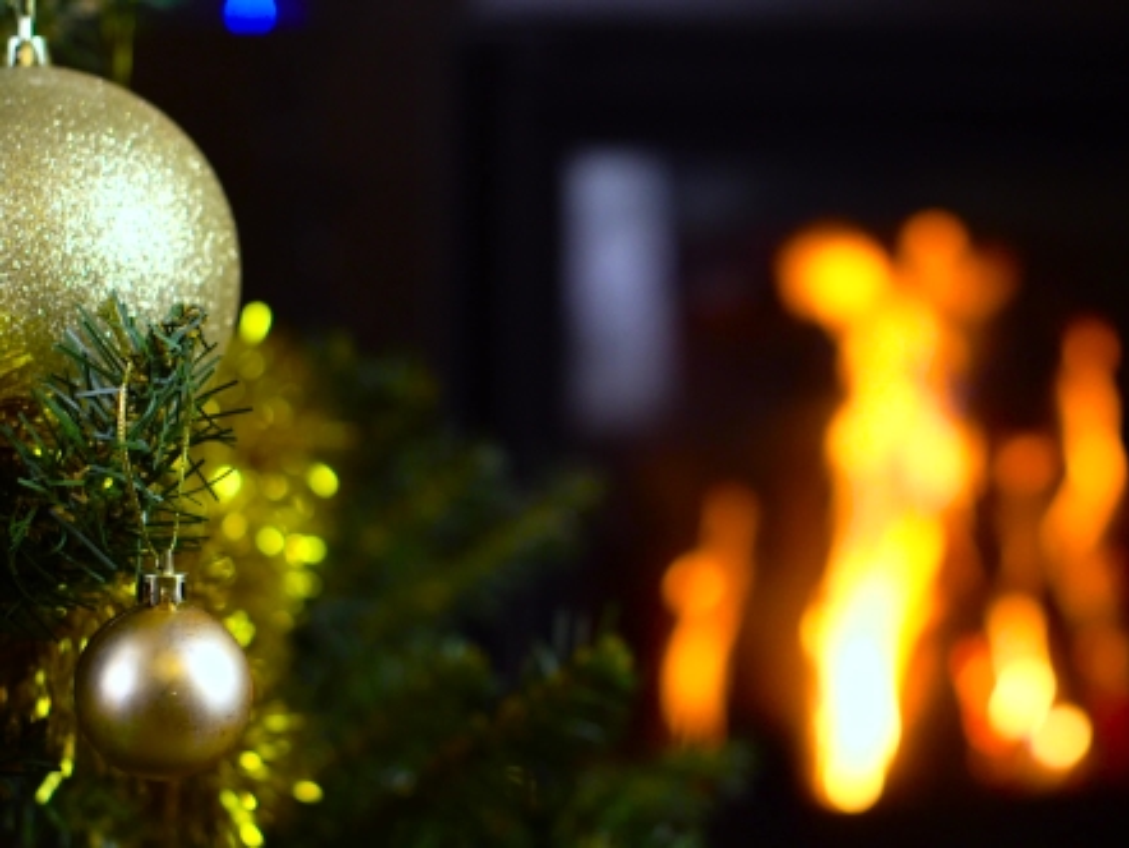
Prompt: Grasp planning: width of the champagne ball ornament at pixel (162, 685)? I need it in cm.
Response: 4.0 cm

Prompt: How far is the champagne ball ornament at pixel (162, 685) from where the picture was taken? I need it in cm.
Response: 53.3 cm

